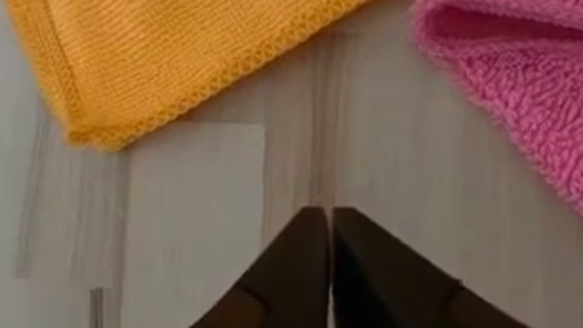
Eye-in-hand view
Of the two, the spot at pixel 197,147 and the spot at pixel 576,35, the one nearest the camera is the spot at pixel 576,35.
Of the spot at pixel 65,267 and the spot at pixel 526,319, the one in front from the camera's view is the spot at pixel 526,319.
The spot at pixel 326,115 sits 7 in from the camera.
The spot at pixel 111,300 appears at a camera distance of 7 in.
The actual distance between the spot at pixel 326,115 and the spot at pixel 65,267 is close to 4 in.
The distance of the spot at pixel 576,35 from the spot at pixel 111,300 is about 6 in.
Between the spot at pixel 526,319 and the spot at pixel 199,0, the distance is 5 in.
